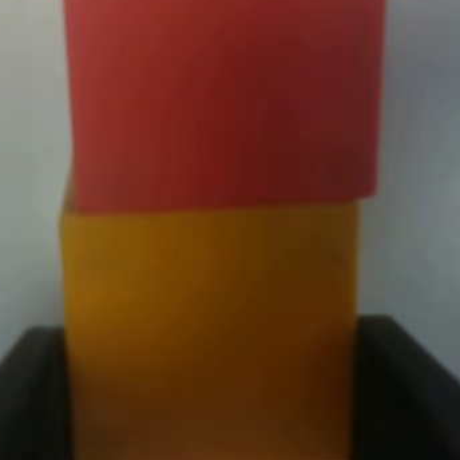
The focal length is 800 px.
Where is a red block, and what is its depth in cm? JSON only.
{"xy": [226, 8], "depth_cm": 9.7}
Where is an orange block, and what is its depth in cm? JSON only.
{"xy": [211, 320], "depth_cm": 11.0}
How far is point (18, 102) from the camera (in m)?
0.139
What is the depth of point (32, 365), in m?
0.102
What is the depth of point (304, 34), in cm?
9.9
